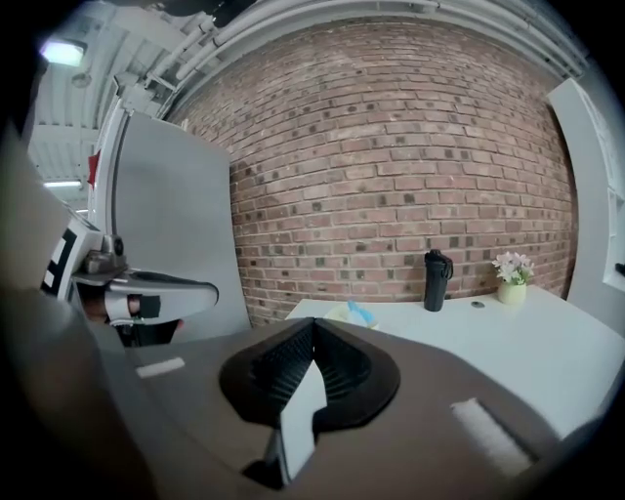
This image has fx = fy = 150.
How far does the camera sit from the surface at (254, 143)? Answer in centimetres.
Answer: 62.5
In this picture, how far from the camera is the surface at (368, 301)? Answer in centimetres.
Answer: 58.0
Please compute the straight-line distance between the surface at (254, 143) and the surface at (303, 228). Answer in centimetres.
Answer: 51.4
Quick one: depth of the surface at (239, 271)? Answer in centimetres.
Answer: 77.0
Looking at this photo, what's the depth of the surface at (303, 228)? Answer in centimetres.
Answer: 61.8
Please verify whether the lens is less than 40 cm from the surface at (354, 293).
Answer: no
